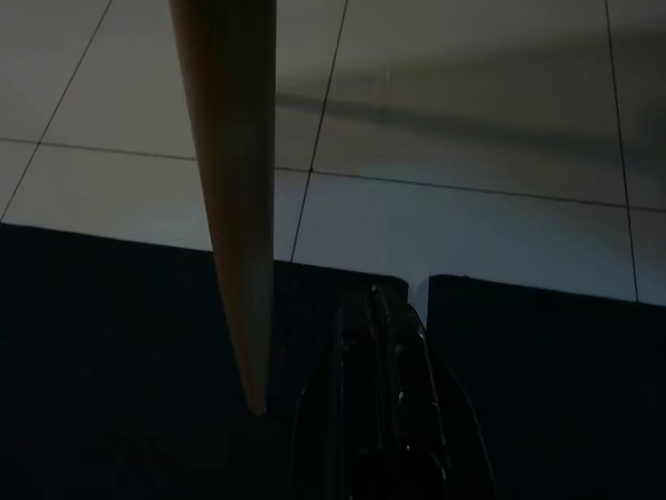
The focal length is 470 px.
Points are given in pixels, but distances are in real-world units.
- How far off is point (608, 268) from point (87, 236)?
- 94.0 centimetres
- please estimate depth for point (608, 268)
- 79.0 centimetres
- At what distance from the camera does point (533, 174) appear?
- 86.9 centimetres
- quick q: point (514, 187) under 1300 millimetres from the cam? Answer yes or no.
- yes
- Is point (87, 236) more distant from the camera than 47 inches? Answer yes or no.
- no
